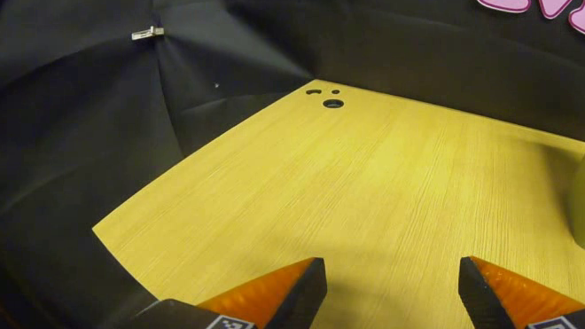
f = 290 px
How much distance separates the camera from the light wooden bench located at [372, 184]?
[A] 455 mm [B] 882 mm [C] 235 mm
A
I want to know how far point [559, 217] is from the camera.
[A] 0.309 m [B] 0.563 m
A
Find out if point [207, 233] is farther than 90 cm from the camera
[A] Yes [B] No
B
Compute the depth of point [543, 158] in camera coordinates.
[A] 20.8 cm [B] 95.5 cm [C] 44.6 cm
C
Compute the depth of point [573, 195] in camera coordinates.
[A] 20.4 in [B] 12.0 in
B
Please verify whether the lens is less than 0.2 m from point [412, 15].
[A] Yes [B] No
B
